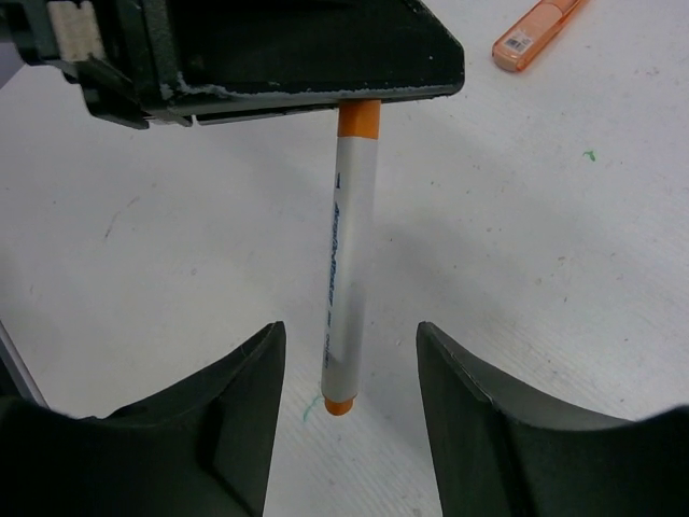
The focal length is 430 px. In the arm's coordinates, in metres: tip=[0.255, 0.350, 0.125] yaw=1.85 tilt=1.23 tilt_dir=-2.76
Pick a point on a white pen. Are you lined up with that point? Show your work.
White pen: at (346, 269)
Where the gripper would land if lowered vertically: (349, 316)
Gap right in the picture ≈ 0.006 m
Gap up in the picture ≈ 0.010 m
Picture right, in the arm's axes = (cos(yaw), sin(yaw)) = (cos(1.85), sin(1.85)) = (-0.276, 0.961)
Picture up, in the arm's axes = (-sin(yaw), cos(yaw)) = (-0.961, -0.276)
Move = gap right * picture right + gap up * picture up = 0.006 * (-0.276, 0.961) + 0.010 * (-0.961, -0.276) = (-0.011, 0.003) m
New position = tip + move = (0.255, 0.350) + (-0.011, 0.003) = (0.244, 0.353) m
Length of the move = sqrt((-0.011)^2 + 0.003^2) = 0.011 m
Lined up (within 0.02 m)? 0.011 < 0.02, so yes
